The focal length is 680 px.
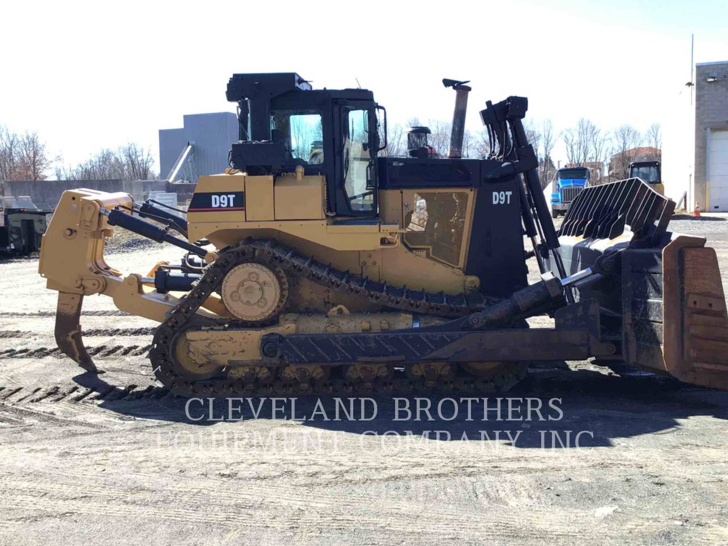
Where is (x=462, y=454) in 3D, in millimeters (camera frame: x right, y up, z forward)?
(769, -1418, 5310)

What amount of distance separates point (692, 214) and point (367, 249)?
32761mm

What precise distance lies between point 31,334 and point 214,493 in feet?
22.2

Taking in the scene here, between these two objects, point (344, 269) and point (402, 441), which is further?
point (344, 269)

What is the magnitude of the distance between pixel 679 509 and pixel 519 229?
369cm

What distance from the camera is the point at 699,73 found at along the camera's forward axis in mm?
36014

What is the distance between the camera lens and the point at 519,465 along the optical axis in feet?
16.6

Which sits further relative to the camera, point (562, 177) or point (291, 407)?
point (562, 177)

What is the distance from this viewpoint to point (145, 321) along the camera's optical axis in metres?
10.9

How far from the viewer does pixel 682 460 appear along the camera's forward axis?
503 cm

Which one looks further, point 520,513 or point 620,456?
point 620,456

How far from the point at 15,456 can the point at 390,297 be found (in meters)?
3.57

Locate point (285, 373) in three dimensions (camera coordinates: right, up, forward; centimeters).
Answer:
(-79, -101, 681)

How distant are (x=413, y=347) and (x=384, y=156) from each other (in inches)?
84.9

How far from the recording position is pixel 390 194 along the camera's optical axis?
7177 millimetres

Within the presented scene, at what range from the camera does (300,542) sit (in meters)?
4.04

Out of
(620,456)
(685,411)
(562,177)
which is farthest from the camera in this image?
(562,177)

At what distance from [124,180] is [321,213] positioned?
48.6m

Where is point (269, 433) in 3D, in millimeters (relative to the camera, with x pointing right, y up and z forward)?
(-824, -1392, 5878)

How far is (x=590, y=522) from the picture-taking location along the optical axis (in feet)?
13.7

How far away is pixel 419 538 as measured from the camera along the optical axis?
13.2 feet

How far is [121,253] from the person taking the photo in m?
23.3

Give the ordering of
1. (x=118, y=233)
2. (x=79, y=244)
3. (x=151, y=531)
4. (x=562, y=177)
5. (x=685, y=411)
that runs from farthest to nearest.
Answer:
(x=562, y=177)
(x=118, y=233)
(x=79, y=244)
(x=685, y=411)
(x=151, y=531)
